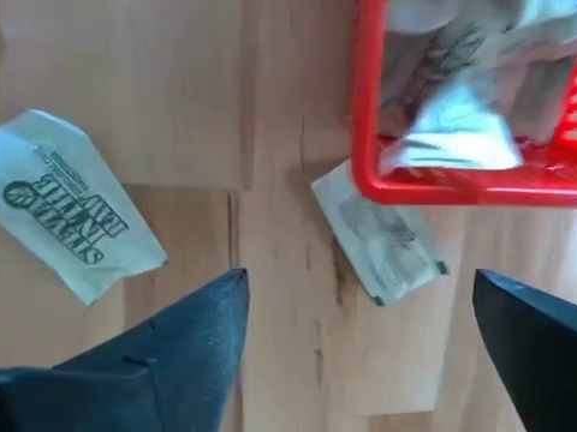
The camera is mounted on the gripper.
> If the image were mirrored left to right before planning, on which side, left or right, would the white packet at <28, 168> appear?
Right
> Gripper yanks the white packet at <28, 168> sideways, camera view: which way does it go, right or left?
Right
